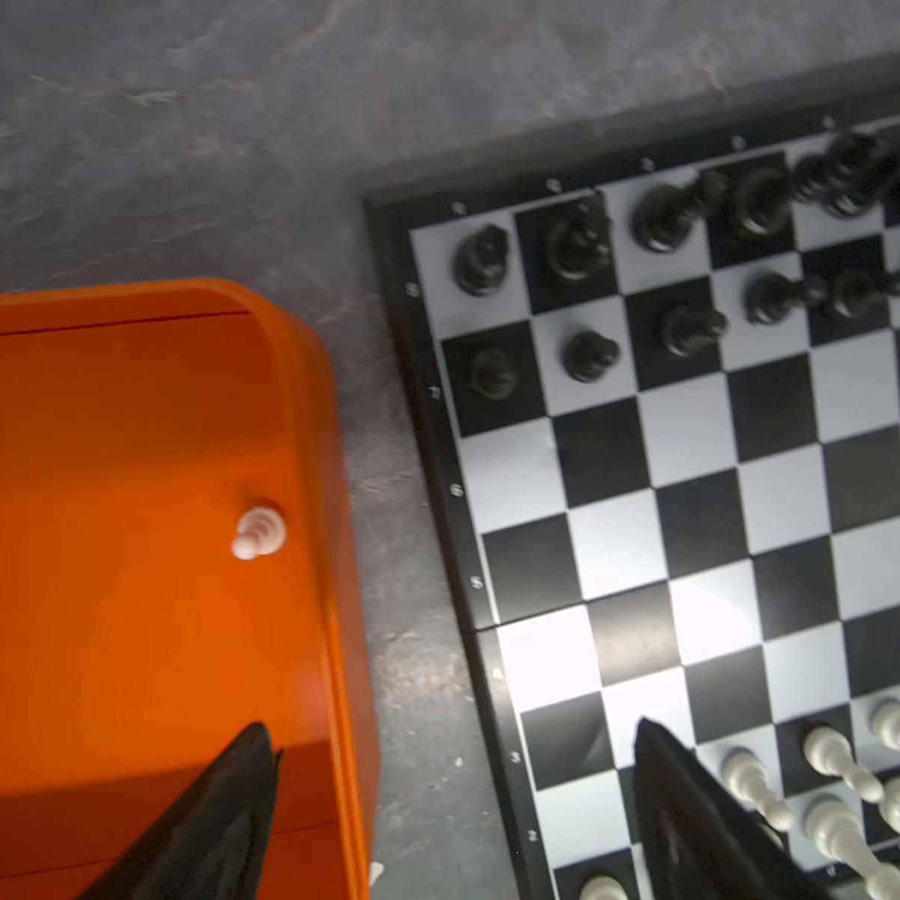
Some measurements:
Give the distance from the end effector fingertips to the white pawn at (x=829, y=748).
~0.175 m.
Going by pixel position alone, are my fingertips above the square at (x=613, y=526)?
No.
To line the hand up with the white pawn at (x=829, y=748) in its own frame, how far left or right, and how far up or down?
Right 0.141 m, then down 0.087 m.
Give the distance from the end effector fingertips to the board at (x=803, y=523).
~0.157 m.
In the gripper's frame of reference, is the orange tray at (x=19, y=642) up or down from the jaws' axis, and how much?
Down 0.047 m.
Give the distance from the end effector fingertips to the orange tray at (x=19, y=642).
~0.175 m.
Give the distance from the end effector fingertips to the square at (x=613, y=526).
~0.104 m.
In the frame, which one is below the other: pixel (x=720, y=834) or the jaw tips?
Pixel (x=720, y=834).
